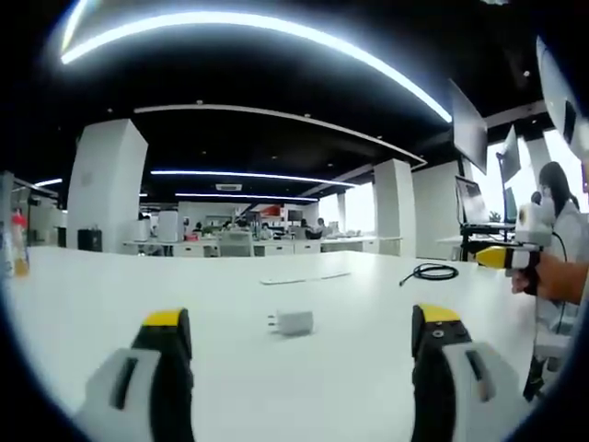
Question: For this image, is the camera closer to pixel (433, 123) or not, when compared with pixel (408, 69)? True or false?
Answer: false

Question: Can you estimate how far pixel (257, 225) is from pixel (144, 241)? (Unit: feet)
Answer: 13.1

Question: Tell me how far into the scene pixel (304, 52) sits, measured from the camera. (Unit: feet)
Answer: 5.3

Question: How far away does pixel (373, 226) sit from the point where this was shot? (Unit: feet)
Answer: 18.0

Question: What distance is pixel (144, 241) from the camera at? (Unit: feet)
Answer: 6.6

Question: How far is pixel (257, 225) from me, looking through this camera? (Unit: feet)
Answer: 19.4

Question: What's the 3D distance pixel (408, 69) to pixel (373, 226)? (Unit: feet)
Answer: 14.8

